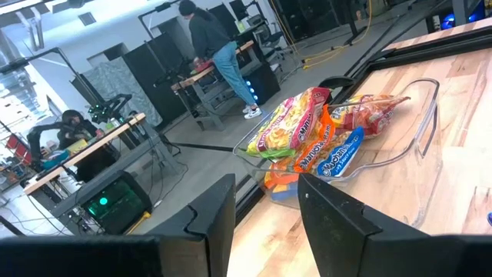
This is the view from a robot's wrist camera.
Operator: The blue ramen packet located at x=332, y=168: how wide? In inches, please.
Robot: 1.1 in
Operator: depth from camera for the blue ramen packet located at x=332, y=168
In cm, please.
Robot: 34.5 cm
